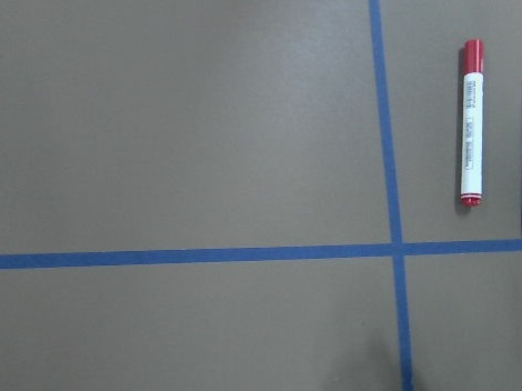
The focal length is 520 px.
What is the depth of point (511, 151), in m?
0.449
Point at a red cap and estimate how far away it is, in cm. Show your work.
Pixel: (474, 46)
Opposite edges: (474, 39), (474, 71)
Size in the image = 71 - 39 = 32 px
True size ~ 2.9 cm
Distance from the camera = focal length * true size / size in the image = 520 * 2.9 / 32 = 47.1 cm
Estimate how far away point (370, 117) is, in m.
0.427
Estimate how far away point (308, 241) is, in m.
0.402
